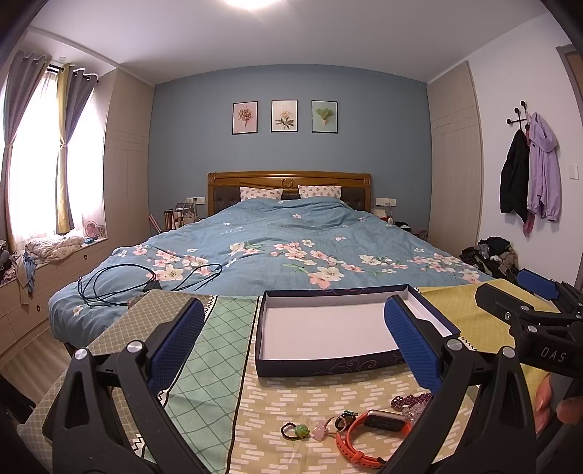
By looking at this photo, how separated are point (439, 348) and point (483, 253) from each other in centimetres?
186.0

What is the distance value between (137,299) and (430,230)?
293.6 cm

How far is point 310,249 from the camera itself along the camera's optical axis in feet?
3.270

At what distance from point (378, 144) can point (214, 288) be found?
2.407m

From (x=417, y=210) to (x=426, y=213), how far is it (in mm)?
150

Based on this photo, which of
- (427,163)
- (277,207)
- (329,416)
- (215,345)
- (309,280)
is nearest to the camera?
(329,416)

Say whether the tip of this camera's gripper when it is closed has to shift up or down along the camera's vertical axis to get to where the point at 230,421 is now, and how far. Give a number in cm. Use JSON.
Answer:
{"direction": "down", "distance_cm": 15.4}

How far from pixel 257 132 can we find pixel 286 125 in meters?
0.336

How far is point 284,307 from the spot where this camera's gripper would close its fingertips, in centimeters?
29.0

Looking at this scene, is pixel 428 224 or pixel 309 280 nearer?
pixel 309 280

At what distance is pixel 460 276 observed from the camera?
2.279 ft

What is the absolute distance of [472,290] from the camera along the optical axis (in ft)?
1.346

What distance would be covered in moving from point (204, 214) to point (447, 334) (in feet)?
8.578

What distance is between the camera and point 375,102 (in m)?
2.200

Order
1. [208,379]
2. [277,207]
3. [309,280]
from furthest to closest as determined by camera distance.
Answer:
[277,207]
[309,280]
[208,379]

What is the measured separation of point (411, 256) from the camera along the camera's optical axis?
1006 millimetres

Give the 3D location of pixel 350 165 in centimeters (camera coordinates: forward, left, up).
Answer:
(237.5, -62.8, 77.3)

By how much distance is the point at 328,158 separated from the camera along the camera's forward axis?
2.364 metres

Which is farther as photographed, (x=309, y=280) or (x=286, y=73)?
(x=286, y=73)

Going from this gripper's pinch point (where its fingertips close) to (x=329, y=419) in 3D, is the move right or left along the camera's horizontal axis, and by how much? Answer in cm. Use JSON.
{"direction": "right", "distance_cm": 3.7}

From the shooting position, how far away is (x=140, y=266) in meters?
0.743

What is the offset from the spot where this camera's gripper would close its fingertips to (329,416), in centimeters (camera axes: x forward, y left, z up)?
(4.5, -3.8, -15.6)

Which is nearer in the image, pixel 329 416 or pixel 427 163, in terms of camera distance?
pixel 329 416

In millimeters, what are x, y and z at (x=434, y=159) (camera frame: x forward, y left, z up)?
(2249, -1726, 919)

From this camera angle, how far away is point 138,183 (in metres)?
2.230

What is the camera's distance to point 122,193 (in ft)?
6.446

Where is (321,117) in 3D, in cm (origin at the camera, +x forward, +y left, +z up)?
(226.4, -30.4, 131.4)
